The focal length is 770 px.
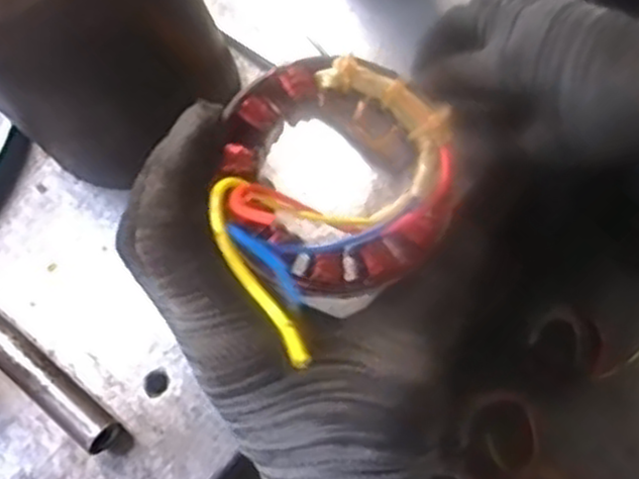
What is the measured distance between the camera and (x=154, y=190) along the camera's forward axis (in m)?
0.266

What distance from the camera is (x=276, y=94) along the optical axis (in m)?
0.280

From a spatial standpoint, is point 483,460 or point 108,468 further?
point 483,460

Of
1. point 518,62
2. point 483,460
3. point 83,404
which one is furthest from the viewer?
point 483,460

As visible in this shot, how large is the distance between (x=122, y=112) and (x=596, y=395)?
1.933 feet

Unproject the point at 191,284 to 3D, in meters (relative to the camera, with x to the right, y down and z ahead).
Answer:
(-0.040, 0.014, 0.260)

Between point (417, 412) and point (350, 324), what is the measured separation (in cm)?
3.7

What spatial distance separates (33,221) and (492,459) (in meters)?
0.493

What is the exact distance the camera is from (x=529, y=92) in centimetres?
37.6

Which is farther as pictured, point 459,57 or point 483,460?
point 483,460

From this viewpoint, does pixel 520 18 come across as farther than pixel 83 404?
No

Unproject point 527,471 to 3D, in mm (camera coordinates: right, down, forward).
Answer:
(211, 233, 772)

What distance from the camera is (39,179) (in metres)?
0.523

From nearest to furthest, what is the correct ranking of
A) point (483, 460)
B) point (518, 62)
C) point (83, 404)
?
point (518, 62) → point (83, 404) → point (483, 460)

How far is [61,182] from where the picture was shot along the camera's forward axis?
0.519 m

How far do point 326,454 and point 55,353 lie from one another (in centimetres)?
26.5

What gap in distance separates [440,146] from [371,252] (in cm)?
4.5

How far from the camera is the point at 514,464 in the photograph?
0.772 metres

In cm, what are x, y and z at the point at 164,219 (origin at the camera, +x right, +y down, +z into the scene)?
(-4.9, -0.7, 26.0)

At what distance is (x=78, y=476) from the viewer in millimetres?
447

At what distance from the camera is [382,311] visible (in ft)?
0.878

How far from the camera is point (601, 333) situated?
32.35 inches
